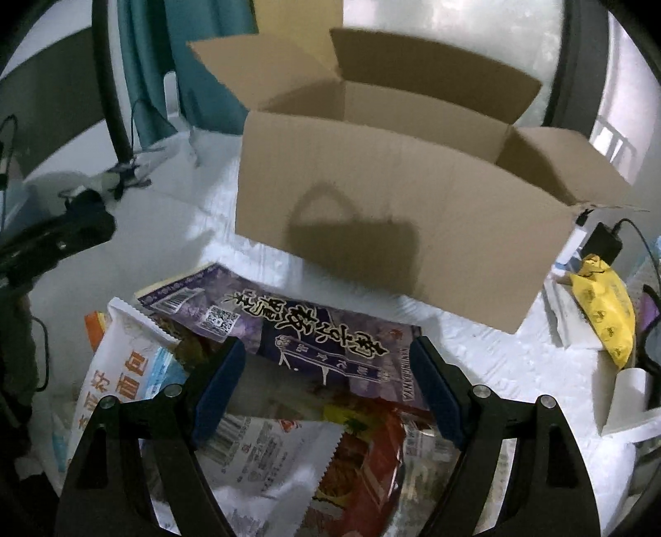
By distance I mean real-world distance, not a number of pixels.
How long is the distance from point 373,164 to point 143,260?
254 mm

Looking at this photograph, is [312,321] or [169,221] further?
[169,221]

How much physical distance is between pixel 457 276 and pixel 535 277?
0.219 feet

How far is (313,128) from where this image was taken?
0.164 meters

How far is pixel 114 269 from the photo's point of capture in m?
0.220

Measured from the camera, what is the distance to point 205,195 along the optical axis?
306 mm

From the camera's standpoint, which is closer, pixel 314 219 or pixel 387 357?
pixel 387 357

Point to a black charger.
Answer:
(603,240)

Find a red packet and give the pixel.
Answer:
(364, 455)

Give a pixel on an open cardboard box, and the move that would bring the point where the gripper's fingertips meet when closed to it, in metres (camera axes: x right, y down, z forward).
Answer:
[393,231], offset (0.046, -0.064, 0.046)

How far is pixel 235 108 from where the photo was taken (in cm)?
37.4

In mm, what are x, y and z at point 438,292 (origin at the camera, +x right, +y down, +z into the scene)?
(85, 17, 181)

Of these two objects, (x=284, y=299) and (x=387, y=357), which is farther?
(x=284, y=299)

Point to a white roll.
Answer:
(628, 393)

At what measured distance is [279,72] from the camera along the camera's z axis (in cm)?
22.6

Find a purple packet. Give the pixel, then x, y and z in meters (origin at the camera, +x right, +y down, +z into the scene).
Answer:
[314, 331], at (-0.008, 0.039, 0.162)

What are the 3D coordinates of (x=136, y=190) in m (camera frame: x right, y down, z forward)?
(-0.320, -0.135, 0.323)

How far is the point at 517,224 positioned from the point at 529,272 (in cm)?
4.0

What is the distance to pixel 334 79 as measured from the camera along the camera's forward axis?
0.293 meters

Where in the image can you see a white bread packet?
(124,364)

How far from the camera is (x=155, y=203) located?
0.297 meters

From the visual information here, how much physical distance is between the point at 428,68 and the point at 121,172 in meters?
0.489

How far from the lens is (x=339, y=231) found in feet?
0.632
